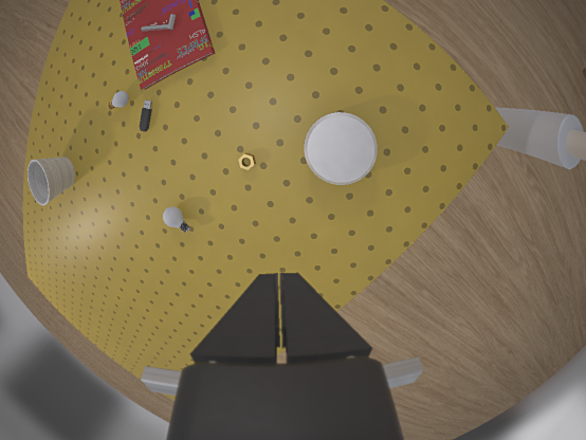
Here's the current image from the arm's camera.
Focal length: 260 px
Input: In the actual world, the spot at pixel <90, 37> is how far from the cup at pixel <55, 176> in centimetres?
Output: 25.7 cm
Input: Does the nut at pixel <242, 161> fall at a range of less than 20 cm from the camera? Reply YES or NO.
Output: NO
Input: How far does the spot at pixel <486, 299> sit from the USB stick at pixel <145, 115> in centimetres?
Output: 197.0 cm
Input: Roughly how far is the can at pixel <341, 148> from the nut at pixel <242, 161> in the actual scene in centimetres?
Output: 13.0 cm
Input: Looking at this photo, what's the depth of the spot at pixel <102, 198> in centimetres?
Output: 38.8 cm
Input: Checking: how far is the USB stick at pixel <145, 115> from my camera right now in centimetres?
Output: 31.2 cm
